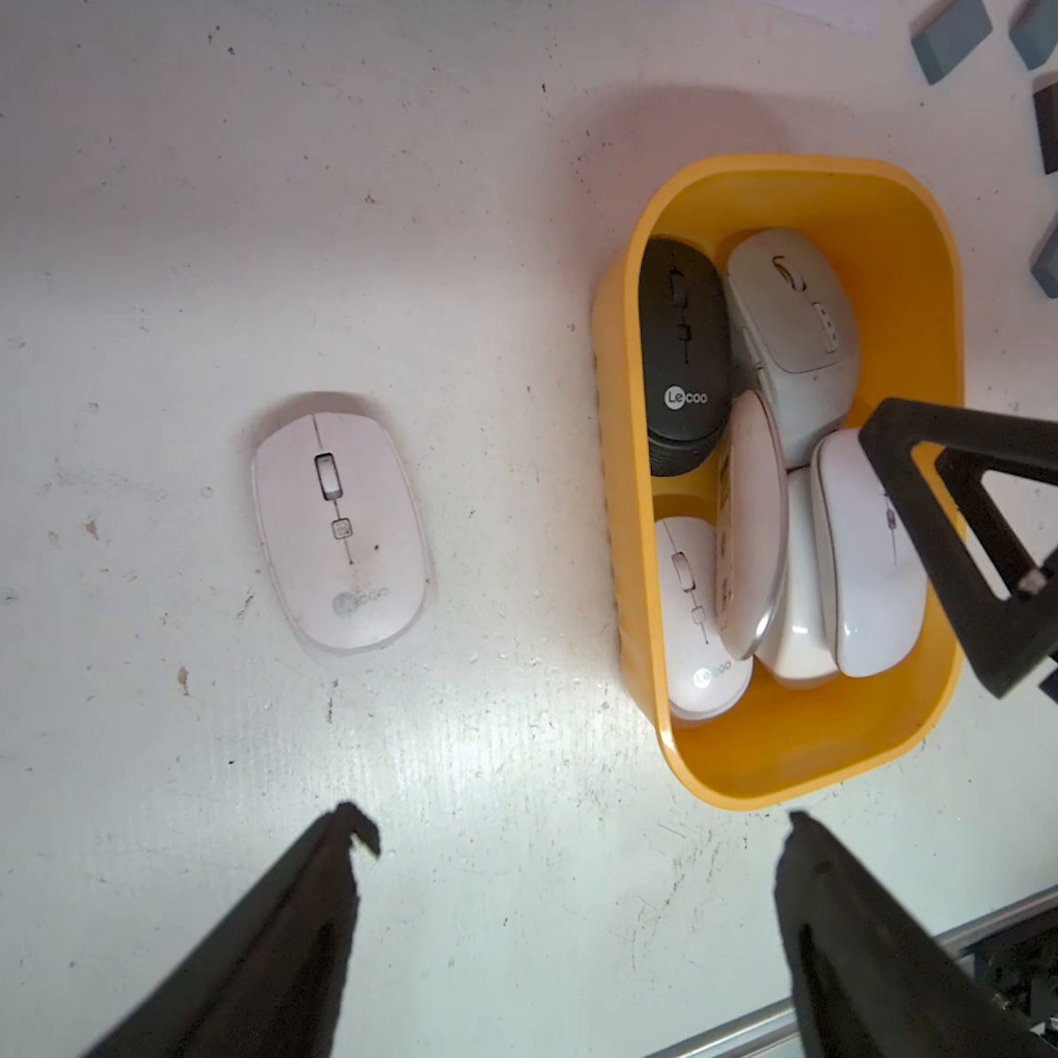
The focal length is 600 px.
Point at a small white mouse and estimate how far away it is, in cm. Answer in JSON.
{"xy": [339, 516], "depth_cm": 22.5}
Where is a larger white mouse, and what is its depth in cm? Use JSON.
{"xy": [708, 676], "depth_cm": 27.5}
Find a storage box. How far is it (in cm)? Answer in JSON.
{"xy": [797, 739], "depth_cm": 28.7}
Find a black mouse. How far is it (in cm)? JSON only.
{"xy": [684, 312], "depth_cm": 26.2}
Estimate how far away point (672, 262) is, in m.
0.265
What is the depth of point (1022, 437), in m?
0.160
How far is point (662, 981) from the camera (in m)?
0.328
